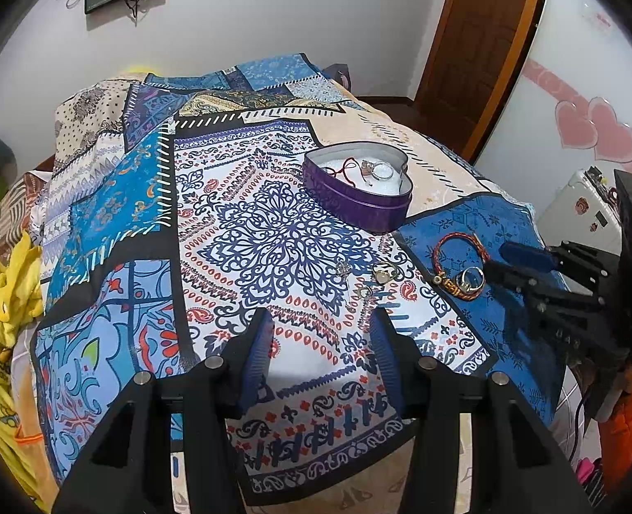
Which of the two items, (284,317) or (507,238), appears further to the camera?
(507,238)

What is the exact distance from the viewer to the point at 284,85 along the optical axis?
55.4cm

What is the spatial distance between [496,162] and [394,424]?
4.179 ft

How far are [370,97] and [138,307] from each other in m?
2.11

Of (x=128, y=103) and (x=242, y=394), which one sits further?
(x=128, y=103)

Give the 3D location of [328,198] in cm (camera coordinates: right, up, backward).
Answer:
(1.0, 4.7, -20.1)

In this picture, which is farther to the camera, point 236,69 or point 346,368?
point 236,69

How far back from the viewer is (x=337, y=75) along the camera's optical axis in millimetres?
1166

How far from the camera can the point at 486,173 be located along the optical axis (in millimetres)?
1000

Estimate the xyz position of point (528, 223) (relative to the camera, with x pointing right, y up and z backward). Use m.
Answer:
(0.240, 0.036, -0.211)

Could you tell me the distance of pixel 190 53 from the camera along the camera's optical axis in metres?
0.84

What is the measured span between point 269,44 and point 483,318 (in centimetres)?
153.6

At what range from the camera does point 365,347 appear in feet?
0.46

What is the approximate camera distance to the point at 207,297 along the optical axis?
0.454 ft

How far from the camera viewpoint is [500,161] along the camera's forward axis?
35.43 inches

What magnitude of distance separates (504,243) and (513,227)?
1.48 inches

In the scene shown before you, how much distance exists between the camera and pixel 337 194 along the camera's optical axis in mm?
191
